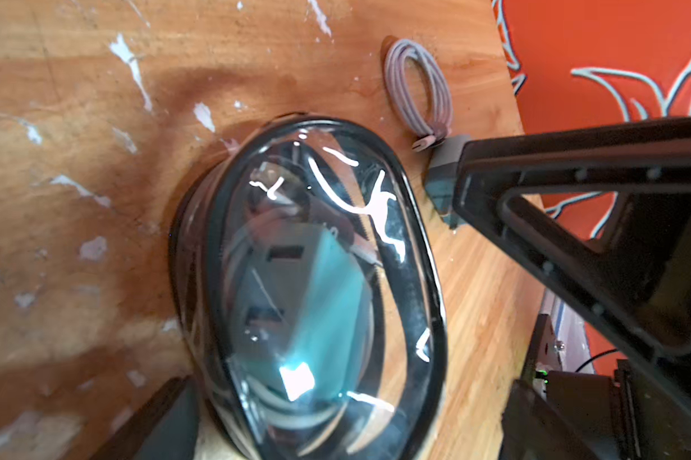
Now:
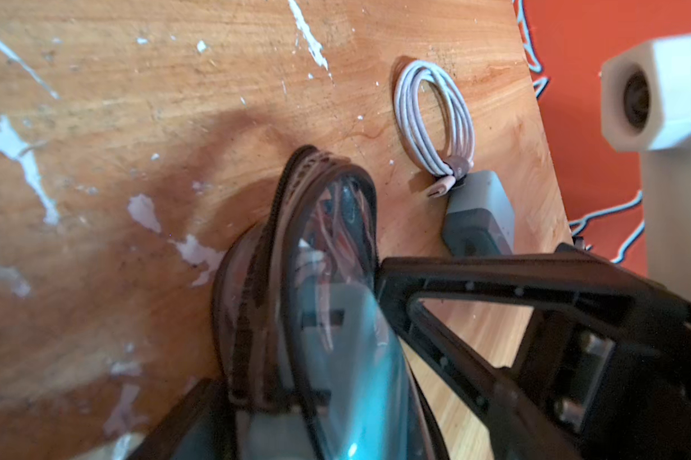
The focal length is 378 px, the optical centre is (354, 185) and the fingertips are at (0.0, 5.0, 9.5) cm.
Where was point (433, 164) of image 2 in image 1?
[416, 124]
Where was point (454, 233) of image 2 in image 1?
[434, 182]
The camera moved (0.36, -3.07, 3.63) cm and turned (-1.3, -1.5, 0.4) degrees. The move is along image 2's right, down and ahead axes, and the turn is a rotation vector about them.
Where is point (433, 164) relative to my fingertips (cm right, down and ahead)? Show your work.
Match in image 1: (416, 124)
Lens distortion: small, but non-square pixels can throw off triangulation
Depth ≈ 19.7 cm
Right of the camera = (x - centre x) × depth / focal length = (433 - 354) × 19.7 / 378 = 4.1 cm
Down from the camera = (y - centre y) × depth / focal length = (164 - 185) × 19.7 / 378 = -1.1 cm
Offset = (right, down, depth) - fingertips = (4.1, -1.1, 19.7) - (0.0, 5.0, 9.5) = (4.1, -6.1, 10.2) cm
Would the fingertips close on that exact spot? no
